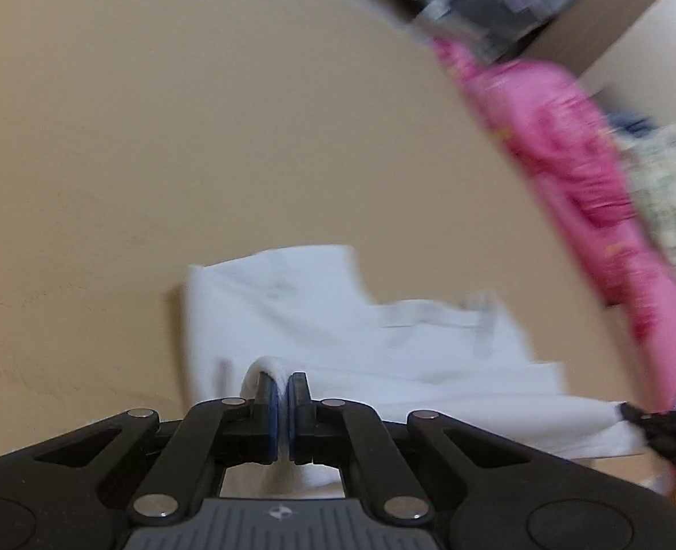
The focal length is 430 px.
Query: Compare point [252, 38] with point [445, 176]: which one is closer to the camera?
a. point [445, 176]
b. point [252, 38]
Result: b. point [252, 38]
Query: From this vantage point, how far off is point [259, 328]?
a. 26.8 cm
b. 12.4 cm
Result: a. 26.8 cm
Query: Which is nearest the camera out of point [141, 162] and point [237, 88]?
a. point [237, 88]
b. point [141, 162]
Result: b. point [141, 162]
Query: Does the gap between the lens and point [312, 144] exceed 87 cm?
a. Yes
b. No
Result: b. No
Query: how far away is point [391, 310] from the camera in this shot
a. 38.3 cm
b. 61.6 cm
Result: a. 38.3 cm
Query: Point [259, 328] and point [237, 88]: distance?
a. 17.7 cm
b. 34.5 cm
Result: b. 34.5 cm
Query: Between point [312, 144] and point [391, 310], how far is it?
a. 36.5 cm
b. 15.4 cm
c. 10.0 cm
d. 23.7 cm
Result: d. 23.7 cm
